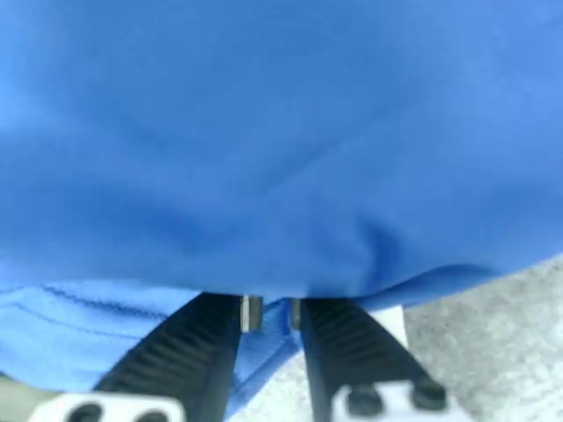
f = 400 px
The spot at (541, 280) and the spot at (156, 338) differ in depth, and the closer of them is the spot at (156, 338).
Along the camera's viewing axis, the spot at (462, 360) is 14.5 cm out.
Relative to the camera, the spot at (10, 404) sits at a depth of 13.9 cm.
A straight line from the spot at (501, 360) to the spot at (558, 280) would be 3.9 cm long.
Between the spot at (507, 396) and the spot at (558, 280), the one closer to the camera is the spot at (558, 280).
